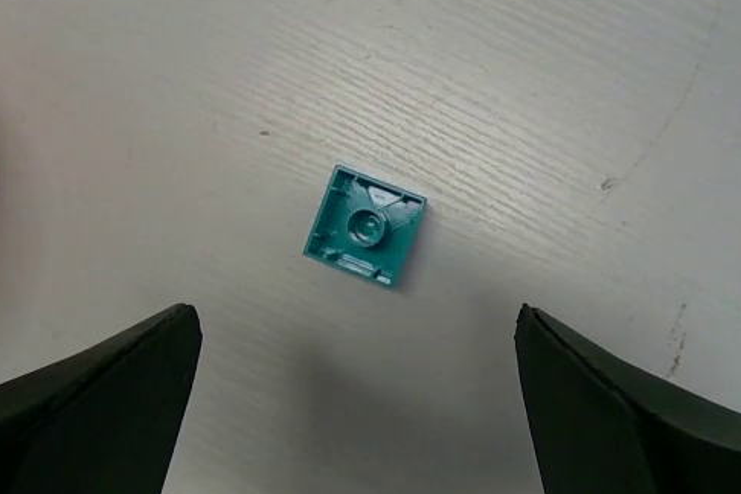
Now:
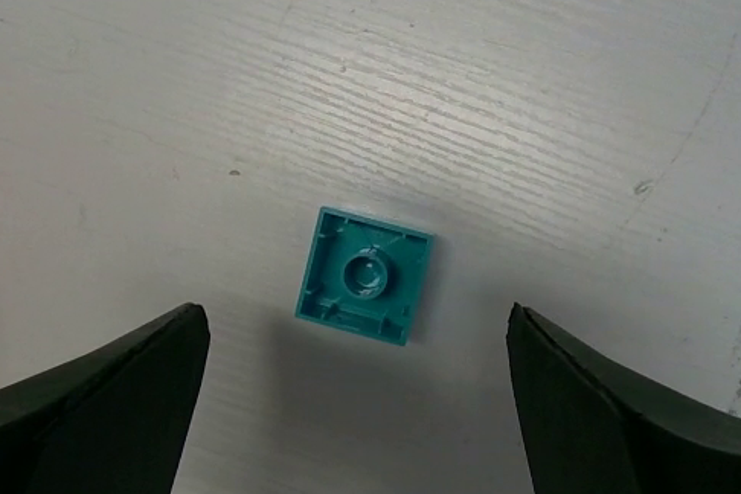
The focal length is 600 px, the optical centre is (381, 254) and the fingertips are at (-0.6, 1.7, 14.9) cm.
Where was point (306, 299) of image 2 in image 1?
[314, 240]
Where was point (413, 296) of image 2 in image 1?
[404, 252]
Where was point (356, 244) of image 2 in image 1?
[360, 201]
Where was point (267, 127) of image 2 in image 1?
[297, 97]
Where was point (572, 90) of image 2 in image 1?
[557, 96]
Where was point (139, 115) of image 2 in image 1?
[190, 75]
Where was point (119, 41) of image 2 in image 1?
[181, 12]
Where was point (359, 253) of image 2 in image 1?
[362, 207]
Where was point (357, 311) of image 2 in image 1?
[355, 260]
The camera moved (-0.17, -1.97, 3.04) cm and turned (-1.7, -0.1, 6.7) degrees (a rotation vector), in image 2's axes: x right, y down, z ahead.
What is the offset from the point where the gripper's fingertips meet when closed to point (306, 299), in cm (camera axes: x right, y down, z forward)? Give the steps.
Match in image 1: (314, 240)
Lens distortion: small
Corrected for the turn = (314, 240) rotated by (1.7, 0.1, -6.7) degrees = (313, 230)
Disparity in y = 230 − 299 = -69 px
Pixels from centre = 230 − 254 = -24 px
Depth = (focal length × move down − pixels from centre × move ahead) ÷ disparity = (600 × (-1.97) − (-24) × 3.04) ÷ (-69) = (-1182 − (-72.96)) ÷ (-69) = -1109.04 ÷ (-69) = 16.1 cm
Right of the camera = (x − centre x) × depth ÷ focal length = (306 − 381) × 16.1 ÷ 600 = -2.0 cm
Down from the camera = (y − centre y) × depth ÷ focal length = (299 − 254) × 16.1 ÷ 600 = 1.2 cm
Offset = (right, down, depth) − fingertips = (-2.0, 1.2, 16.1) − (-0.6, 1.7, 14.9) = (-1.4, -0.5, 1.2) cm
Between the fingers? maybe
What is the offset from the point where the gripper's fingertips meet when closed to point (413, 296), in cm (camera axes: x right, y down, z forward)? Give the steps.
Match in image 1: (404, 252)
Lens distortion: small
Corrected for the turn = (404, 252) rotated by (1.7, 0.1, -6.7) degrees = (404, 231)
Disparity in y = 231 − 296 = -65 px
Pixels from centre = 231 − 254 = -23 px
Depth = (focal length × move down − pixels from centre × move ahead) ÷ disparity = (600 × (-1.97) − (-23) × 3.04) ÷ (-65) = (-1182 − (-69.92)) ÷ (-65) = -1112.08 ÷ (-65) = 17.1 cm
Right of the camera = (x − centre x) × depth ÷ focal length = (413 − 381) × 17.1 ÷ 600 = 0.9 cm
Down from the camera = (y − centre y) × depth ÷ focal length = (296 − 254) × 17.1 ÷ 600 = 1.2 cm
Offset = (right, down, depth) − fingertips = (0.9, 1.2, 17.1) − (-0.6, 1.7, 14.9) = (1.5, -0.5, 2.2) cm
Between the fingers? no
